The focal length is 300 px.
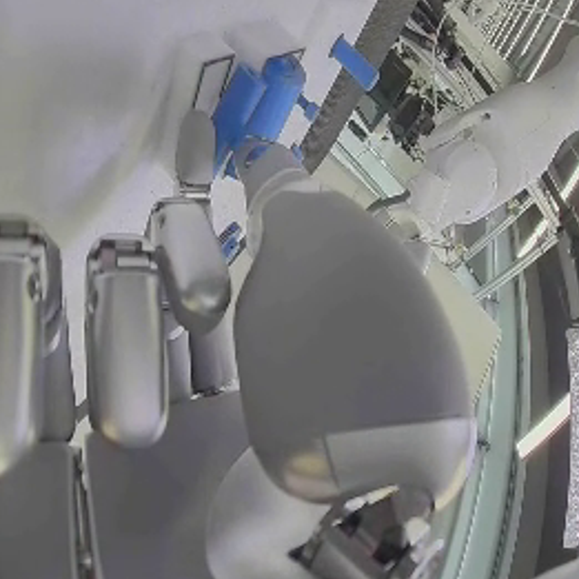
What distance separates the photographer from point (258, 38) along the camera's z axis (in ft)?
0.37

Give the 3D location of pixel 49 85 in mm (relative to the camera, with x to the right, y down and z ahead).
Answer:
(-63, -42, 54)

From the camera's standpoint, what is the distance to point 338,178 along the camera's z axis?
1.31 meters

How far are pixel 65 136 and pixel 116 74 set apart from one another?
23 millimetres

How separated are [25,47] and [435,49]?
0.86m

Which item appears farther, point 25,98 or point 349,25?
point 349,25

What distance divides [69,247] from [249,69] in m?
0.10

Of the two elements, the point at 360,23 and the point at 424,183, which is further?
the point at 424,183

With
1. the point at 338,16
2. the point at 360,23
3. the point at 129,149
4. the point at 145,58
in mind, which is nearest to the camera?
the point at 145,58

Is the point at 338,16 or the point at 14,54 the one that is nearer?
the point at 14,54

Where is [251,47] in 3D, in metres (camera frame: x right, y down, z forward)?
(-0.014, -0.082, 0.108)

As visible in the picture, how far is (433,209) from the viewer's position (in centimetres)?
35.4

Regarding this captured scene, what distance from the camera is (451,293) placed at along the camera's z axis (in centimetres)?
133.9

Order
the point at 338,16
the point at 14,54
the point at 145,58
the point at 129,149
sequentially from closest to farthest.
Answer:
the point at 14,54 → the point at 145,58 → the point at 129,149 → the point at 338,16

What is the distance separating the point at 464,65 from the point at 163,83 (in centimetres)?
83.4

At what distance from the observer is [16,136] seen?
0.05 metres

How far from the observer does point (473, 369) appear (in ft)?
4.58

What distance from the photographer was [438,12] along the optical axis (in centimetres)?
55.0

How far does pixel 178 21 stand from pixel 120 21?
24 mm

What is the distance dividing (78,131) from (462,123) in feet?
1.40

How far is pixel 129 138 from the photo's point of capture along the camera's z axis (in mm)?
98

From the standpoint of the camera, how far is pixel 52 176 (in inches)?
2.94

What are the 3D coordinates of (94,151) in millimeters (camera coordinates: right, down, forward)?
(-69, -37, 85)
